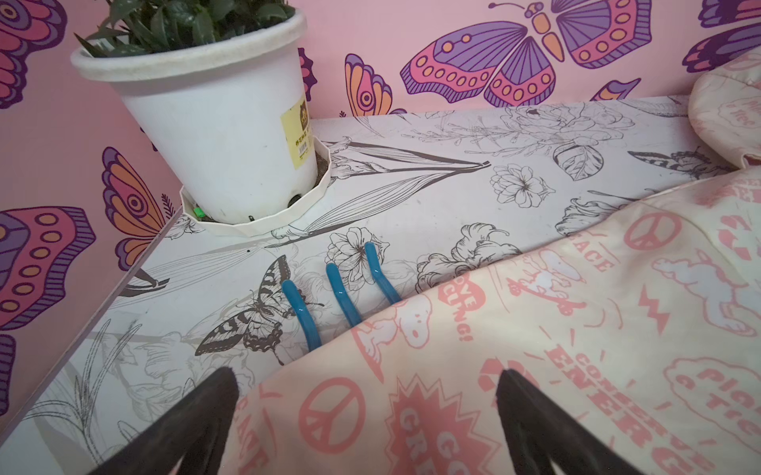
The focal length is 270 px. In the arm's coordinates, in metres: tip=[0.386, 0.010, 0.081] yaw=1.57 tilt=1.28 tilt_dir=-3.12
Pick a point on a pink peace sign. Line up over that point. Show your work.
Pink peace sign: at (329, 439)
Going straight down, the gripper lands at: (379, 419)
Gap right in the picture ≈ -0.023 m
Gap up in the picture ≈ -0.008 m
Picture right, in the arm's axes = (cos(yaw), sin(yaw)) = (cos(1.57), sin(1.57)) = (0.001, 1.000)
Picture up, in the arm's axes = (-sin(yaw), cos(yaw)) = (-1.000, 0.001)
Move = gap right × picture right + gap up × picture up = -0.023 × (0.001, 1.000) + (-0.008) × (-1.000, 0.001) = (0.008, -0.023) m
Goal = tip + move = (0.386, 0.010) + (0.008, -0.023) = (0.394, -0.013) m
Length of the move = √(0.008² + (-0.023)²) = 0.024 m
Lined up before moving (within 0.02 m)? 0.024 ≥ 0.02, so no
